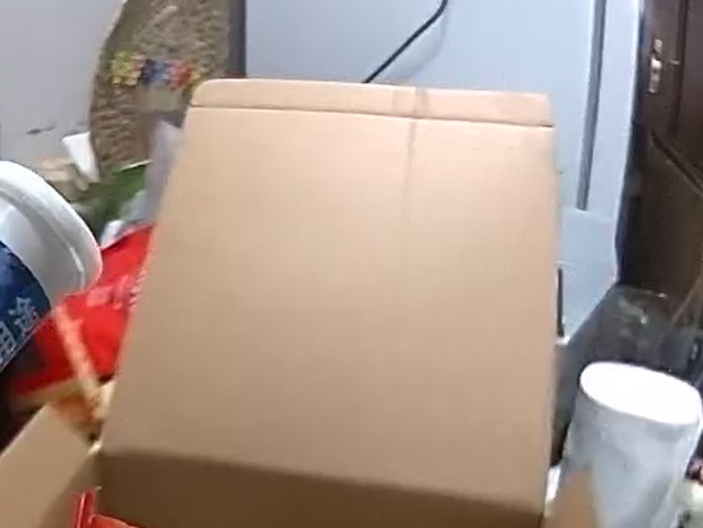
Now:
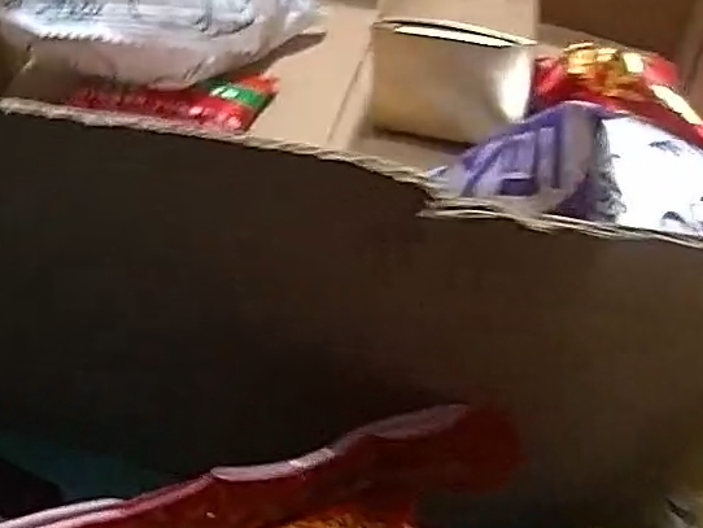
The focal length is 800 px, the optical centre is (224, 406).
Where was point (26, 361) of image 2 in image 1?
out of view
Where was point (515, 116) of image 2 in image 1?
out of view
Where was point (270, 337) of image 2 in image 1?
out of view
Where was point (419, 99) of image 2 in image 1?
out of view
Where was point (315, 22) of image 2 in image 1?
out of view
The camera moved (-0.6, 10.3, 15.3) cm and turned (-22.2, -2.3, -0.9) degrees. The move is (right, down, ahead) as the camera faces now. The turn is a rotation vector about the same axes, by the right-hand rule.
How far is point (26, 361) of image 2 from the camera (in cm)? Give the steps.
Match in image 1: out of view, so can't triangulate
Estimated depth ≈ 13.7 cm
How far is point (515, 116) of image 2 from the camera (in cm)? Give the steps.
Match in image 1: out of view, so can't triangulate
Estimated depth ≈ 20.1 cm
